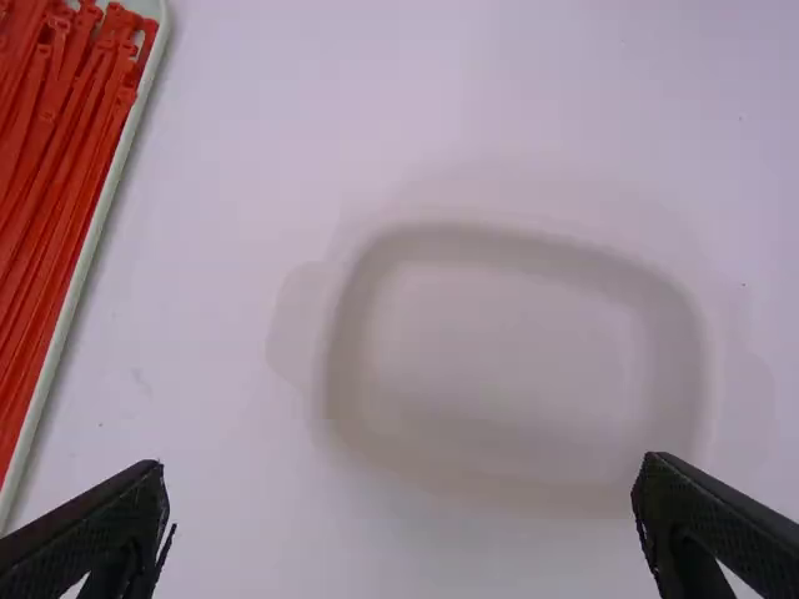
(1) How distant is the dish at (499, 356) from the gripper fingertips (centimeters)? Digits only.
Solution: 18.6
